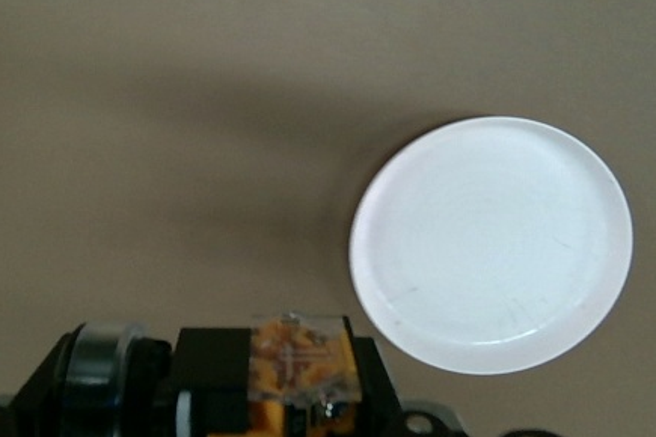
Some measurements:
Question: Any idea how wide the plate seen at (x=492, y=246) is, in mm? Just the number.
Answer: 188

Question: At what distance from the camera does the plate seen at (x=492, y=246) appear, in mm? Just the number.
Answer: 405

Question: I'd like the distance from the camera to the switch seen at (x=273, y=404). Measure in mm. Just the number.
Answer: 117

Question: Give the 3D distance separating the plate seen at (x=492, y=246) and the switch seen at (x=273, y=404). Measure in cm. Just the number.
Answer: 33.0

